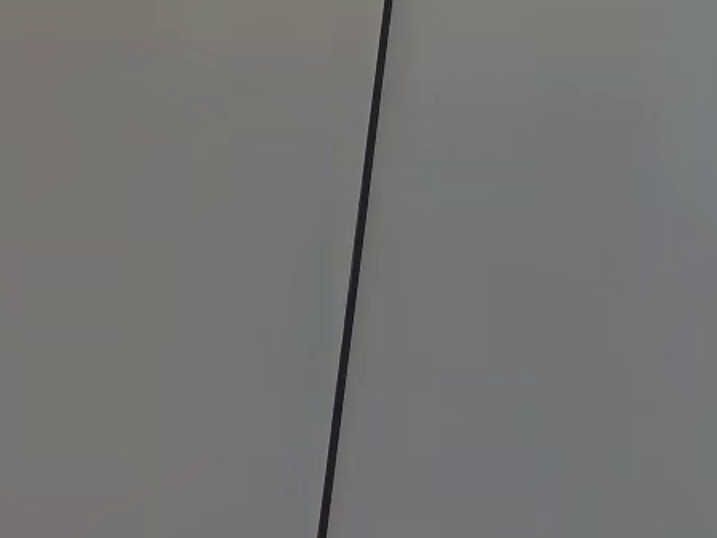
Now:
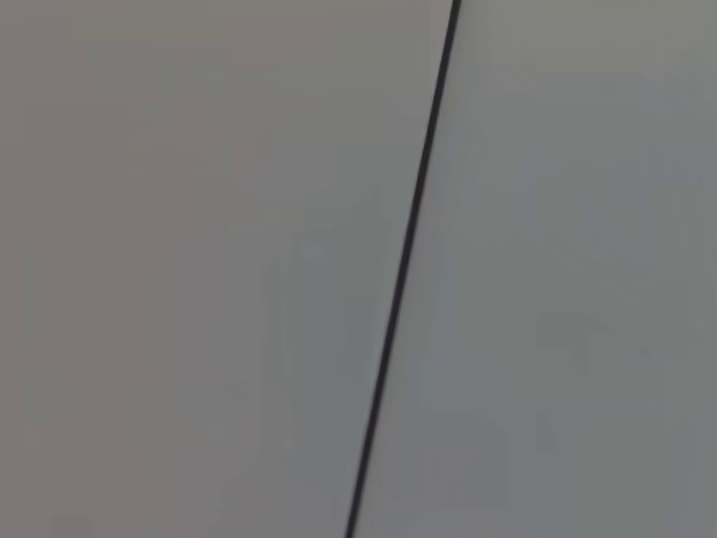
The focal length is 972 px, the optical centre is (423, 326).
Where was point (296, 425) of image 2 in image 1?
[269, 395]
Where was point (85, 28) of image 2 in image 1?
[37, 29]
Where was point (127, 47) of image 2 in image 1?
[79, 45]
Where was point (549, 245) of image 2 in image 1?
[495, 211]
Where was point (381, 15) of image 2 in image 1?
[322, 1]
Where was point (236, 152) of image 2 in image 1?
[192, 141]
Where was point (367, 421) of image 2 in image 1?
[335, 387]
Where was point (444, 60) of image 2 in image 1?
[384, 41]
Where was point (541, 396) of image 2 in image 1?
[497, 352]
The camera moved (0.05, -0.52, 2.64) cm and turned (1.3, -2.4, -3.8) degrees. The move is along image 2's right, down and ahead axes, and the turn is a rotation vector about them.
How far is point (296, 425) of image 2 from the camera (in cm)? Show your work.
Same point in image 1: (269, 395)
Lens distortion: small
Without the rotation = (269, 395) rotated by (-1.3, 2.4, 3.8) degrees = (305, 408)
Parallax in y = 408 - 425 = -17 px
Pixels from centre = 408 - 326 = 82 px
Depth = (focal length * move down - pixels from centre * move ahead) / parallax = (972 * (-0.52) - 82 * 2.64) / (-17) = (-505.44 - 216.48) / (-17) = -721.92 / (-17) = 42.5 cm
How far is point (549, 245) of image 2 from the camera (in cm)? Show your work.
Same point in image 1: (495, 211)
Lens distortion: small
Without the rotation = (495, 211) rotated by (-1.3, 2.4, 3.8) degrees = (543, 239)
Parallax in x = 543 - 549 = -6 px, too small to triangulate
Depth by eye ≈ 42.4 cm
